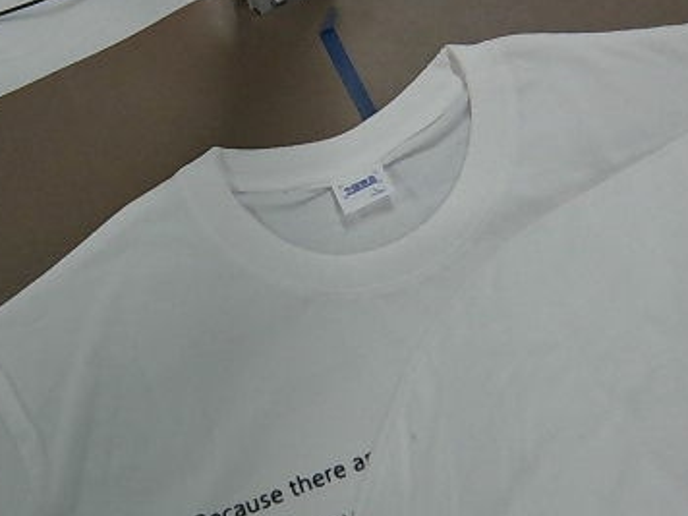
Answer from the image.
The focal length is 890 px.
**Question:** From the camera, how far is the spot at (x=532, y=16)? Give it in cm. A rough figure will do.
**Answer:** Approximately 53 cm.

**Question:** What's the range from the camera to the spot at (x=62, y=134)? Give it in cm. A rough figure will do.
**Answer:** Approximately 54 cm.

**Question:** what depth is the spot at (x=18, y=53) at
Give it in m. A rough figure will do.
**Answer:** Approximately 0.69 m.

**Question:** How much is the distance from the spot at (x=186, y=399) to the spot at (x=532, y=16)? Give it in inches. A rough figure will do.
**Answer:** Approximately 12 in.

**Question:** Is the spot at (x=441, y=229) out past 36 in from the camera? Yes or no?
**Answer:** No.

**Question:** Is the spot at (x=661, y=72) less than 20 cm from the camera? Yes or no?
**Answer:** No.

